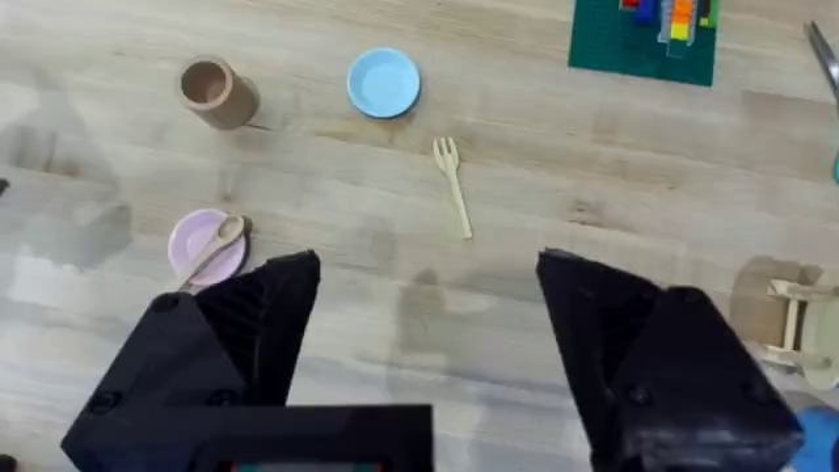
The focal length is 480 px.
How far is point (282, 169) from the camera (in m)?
0.519
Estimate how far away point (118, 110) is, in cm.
52.7
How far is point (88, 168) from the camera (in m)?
0.518
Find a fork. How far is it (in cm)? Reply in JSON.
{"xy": [452, 185], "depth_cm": 51.3}
